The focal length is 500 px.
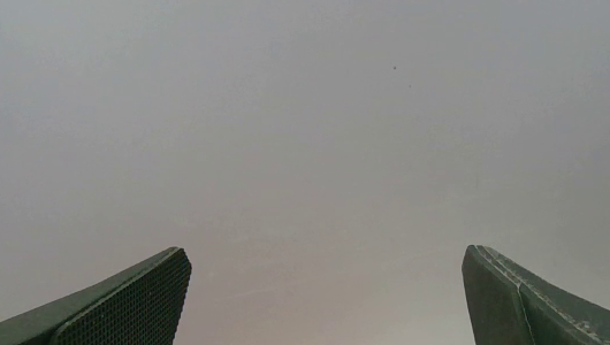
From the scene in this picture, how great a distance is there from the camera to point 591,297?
2.339ft

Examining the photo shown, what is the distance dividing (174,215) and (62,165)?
143 mm

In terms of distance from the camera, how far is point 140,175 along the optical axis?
2.073ft

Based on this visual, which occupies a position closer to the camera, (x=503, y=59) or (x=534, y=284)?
(x=534, y=284)

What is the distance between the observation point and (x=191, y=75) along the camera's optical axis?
61.2cm

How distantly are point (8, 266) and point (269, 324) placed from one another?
1.098 ft

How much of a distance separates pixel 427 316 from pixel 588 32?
445 millimetres

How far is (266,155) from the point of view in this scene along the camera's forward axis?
63.6 centimetres

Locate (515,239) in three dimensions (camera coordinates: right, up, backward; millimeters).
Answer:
(300, -96, -683)

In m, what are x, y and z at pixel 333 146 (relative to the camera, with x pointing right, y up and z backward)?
(0.037, 0.033, -0.639)

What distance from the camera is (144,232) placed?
64.6cm

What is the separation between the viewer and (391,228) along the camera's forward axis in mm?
666

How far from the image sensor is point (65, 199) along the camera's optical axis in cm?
63.3

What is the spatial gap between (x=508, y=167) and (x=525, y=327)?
61.2 cm

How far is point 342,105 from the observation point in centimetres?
62.9

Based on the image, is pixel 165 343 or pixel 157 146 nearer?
pixel 165 343

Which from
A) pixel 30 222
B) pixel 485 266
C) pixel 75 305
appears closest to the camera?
pixel 75 305

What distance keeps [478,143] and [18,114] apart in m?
0.565

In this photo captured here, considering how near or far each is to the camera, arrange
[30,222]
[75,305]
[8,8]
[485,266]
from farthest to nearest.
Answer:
[30,222], [8,8], [485,266], [75,305]

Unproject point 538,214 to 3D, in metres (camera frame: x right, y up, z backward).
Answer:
(0.331, -0.059, -0.678)

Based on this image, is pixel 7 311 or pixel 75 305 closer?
pixel 75 305

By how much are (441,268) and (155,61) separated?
1.502 feet

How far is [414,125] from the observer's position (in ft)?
2.098
